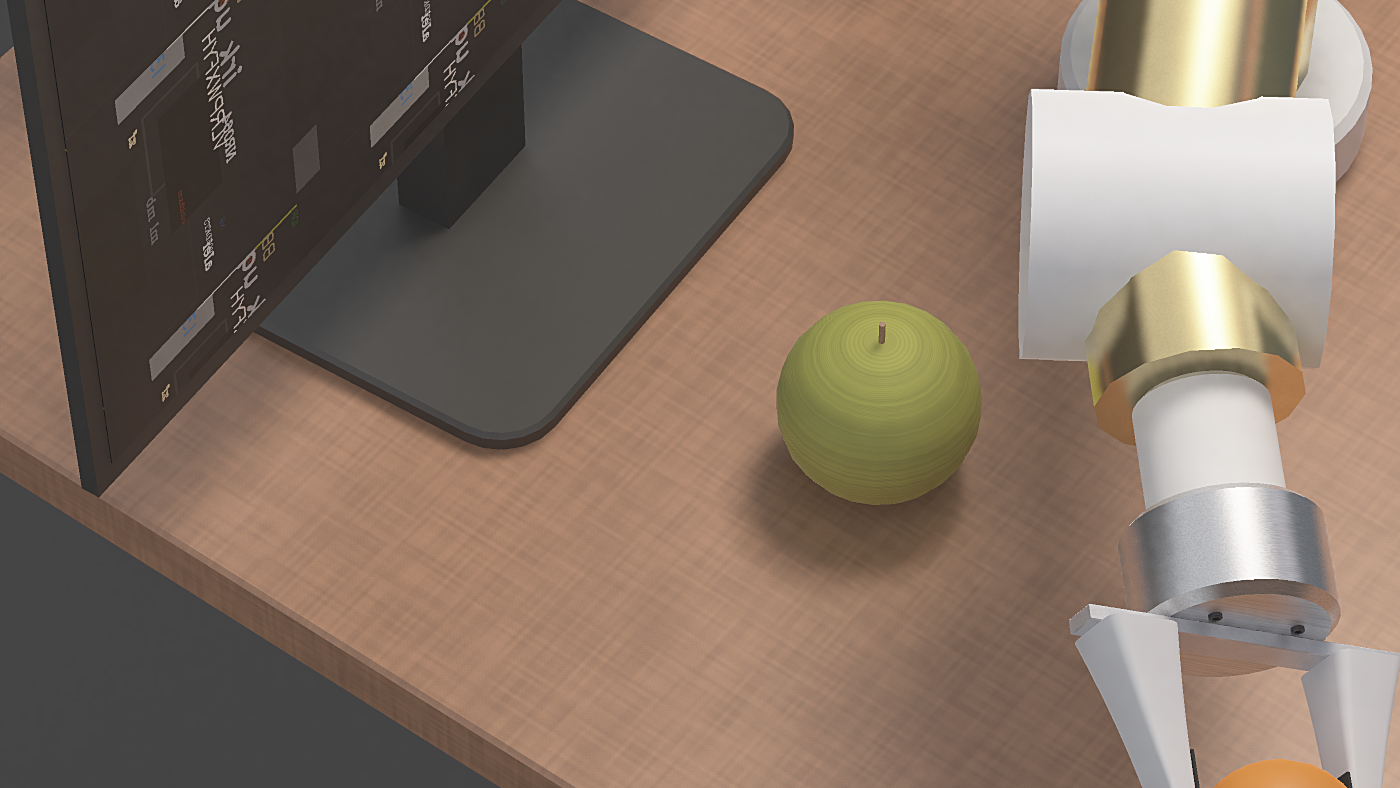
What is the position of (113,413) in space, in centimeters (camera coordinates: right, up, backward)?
(-21.4, -0.7, -179.2)

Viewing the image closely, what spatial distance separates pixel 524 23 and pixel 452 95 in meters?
0.051

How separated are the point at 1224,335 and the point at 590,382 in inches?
13.27

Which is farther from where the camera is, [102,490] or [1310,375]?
[1310,375]

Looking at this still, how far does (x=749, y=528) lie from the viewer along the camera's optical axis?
1915 mm

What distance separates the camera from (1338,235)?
6.600ft

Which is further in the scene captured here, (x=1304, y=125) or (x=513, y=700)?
(x=513, y=700)

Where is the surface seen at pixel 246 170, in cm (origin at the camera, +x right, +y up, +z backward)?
(-16.6, 8.2, -179.9)

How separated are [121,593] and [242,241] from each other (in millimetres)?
1272

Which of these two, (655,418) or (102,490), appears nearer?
(102,490)

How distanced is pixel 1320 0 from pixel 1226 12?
0.295 m

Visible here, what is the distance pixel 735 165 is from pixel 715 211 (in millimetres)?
27

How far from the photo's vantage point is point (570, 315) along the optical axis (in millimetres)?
1971

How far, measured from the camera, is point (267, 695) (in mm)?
3015

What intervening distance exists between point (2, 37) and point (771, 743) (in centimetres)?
164.6

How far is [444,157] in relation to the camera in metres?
1.967

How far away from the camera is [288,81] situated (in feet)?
5.896

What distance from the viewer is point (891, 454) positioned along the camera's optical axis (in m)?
1.873

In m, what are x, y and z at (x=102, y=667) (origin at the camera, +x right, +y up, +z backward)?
(-0.368, -0.168, -3.029)

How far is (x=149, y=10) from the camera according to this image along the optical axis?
1.684 metres

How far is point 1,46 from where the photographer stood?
3.365 meters
